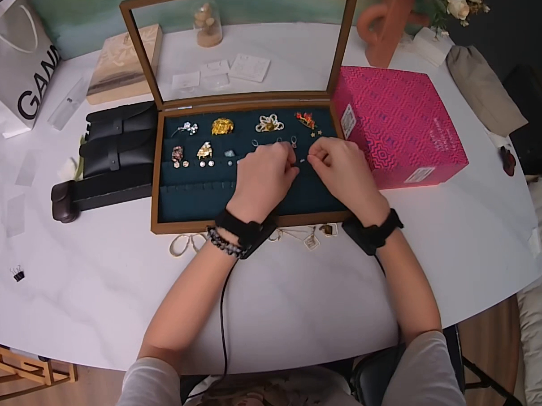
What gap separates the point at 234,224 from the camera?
34.3 centimetres

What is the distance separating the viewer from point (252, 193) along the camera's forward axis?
1.171 ft

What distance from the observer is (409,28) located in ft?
2.10

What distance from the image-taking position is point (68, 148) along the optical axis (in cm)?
50.3

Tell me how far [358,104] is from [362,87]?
4.4 cm

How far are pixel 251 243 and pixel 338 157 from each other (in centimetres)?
17.1

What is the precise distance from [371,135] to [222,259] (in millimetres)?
297

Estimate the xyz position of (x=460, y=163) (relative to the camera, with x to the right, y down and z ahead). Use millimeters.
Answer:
(355, -71, 418)

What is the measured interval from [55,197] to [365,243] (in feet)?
1.85

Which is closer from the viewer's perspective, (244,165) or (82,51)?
(244,165)

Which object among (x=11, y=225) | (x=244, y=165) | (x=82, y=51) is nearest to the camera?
(x=244, y=165)

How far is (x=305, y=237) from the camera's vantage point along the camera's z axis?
465 mm

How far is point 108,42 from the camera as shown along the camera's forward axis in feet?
1.91

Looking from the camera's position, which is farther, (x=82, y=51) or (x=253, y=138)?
(x=82, y=51)

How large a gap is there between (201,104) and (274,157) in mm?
238

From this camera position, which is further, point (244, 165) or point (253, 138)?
point (253, 138)

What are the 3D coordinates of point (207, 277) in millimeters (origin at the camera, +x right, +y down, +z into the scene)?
(-78, 95, 331)

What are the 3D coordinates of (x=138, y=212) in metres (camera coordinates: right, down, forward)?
(-0.235, 0.018, 0.450)

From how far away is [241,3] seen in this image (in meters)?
0.55

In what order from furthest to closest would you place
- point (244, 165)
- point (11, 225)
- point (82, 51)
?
point (82, 51), point (11, 225), point (244, 165)

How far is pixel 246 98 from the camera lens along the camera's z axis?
0.51m

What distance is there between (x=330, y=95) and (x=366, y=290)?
14.80 inches

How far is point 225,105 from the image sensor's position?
511 mm
